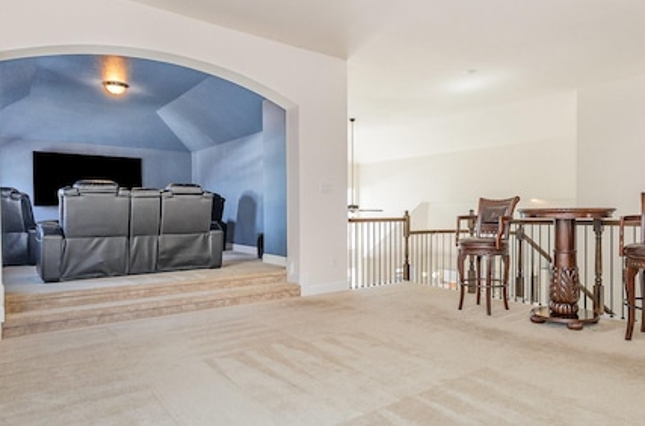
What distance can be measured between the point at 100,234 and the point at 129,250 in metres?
0.38

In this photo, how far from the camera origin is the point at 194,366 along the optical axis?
299 centimetres

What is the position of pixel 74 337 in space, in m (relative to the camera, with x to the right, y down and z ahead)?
(-1.96, 1.01, 3.82)

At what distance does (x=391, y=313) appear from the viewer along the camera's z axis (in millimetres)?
4307

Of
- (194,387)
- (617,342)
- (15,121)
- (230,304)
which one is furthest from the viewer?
(15,121)

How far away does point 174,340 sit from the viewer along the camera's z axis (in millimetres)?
3611

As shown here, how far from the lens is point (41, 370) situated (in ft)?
10.00

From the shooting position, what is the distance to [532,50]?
16.2ft

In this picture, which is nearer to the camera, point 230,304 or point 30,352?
point 30,352

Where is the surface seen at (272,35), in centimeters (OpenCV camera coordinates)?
(-51, -192, 492)

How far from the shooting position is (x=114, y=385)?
2721 millimetres

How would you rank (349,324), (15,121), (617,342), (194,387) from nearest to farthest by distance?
(194,387), (617,342), (349,324), (15,121)

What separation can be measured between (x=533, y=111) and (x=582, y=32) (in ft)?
10.3

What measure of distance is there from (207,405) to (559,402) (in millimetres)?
1818

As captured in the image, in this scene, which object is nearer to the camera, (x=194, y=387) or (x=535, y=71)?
(x=194, y=387)

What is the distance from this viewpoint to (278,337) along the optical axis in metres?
3.59

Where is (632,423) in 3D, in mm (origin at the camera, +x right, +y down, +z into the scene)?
(1434, 976, 1901)

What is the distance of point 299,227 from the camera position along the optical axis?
209 inches

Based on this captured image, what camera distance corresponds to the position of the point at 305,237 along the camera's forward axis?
534cm

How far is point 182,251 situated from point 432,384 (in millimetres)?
4344

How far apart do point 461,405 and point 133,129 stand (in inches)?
382

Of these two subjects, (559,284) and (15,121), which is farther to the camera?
(15,121)

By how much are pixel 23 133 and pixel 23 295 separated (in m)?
6.81
